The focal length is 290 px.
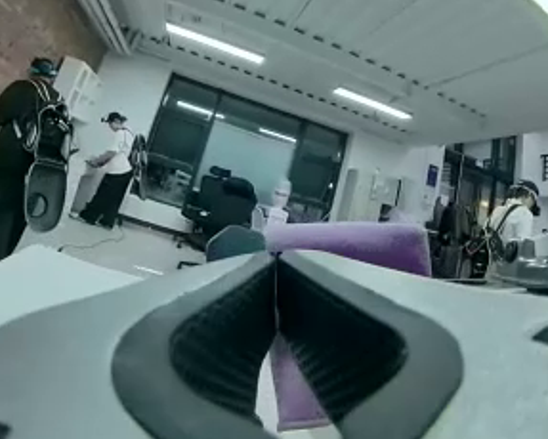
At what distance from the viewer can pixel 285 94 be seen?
175.03 inches

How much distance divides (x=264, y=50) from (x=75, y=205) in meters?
3.308

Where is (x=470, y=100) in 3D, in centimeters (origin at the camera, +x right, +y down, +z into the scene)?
(269.8, -141.1, 324.8)

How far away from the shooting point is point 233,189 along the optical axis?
341.5 cm

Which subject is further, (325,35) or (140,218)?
(140,218)

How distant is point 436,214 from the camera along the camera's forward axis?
18.981ft

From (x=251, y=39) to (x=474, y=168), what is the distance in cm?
555.2

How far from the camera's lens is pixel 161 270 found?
9.816 ft

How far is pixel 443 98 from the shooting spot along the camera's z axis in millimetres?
3395

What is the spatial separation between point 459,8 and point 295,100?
121.62 inches

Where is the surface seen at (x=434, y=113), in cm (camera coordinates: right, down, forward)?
(230.8, -135.9, 361.9)

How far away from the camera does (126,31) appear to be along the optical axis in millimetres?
3491

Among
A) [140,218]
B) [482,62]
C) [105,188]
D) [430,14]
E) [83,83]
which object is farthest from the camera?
[140,218]

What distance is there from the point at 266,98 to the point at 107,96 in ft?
8.440

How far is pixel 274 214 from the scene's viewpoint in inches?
179.74

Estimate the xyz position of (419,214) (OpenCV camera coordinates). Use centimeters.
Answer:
(282.4, 3.3, 552.0)

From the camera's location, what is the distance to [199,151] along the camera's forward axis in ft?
14.523

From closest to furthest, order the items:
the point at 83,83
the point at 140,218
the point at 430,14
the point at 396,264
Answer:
the point at 396,264, the point at 430,14, the point at 83,83, the point at 140,218

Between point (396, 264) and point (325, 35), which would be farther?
point (325, 35)

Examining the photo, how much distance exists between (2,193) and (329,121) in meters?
4.501

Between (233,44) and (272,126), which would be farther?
(272,126)

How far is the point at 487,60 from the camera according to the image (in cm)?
224.9

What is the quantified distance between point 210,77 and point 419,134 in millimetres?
3700
